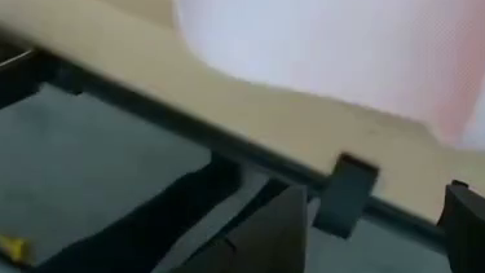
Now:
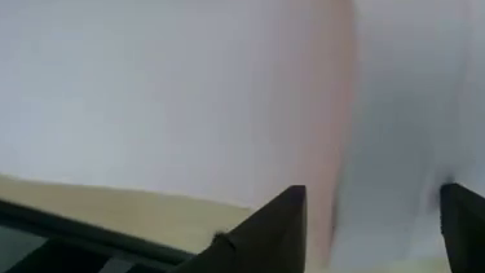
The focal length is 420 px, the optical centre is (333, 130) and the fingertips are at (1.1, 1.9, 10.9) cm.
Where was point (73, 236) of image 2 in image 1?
[229, 147]
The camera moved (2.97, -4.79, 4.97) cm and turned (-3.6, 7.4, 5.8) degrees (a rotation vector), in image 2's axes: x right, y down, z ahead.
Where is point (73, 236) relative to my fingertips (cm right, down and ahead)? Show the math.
In image 1: (229, 147)
Lens distortion: small
Corrected for the turn = (229, 147) rotated by (3.6, -7.4, -5.8) degrees = (170, 134)
Shift in y = 134 - 236 = -102 px
Pixels from centre = 134 - 130 = 4 px
Depth = (focal length · move down - pixels from centre · move ahead) / shift = (420 · (-4.79) - 4 · 4.97) / (-102) = (-2011.8 - 19.88) / (-102) = -2031.68 / (-102) = 19.9 cm
Right of the camera ≈ -12.5 cm
Down from the camera ≈ 5.1 cm
From the fingertips = (right, down, depth) - fingertips = (-12.5, 5.1, 19.9) - (1.1, 1.9, 10.9) = (-13.6, 3.2, 9.0) cm
Would closing now pinch that exact spot? no
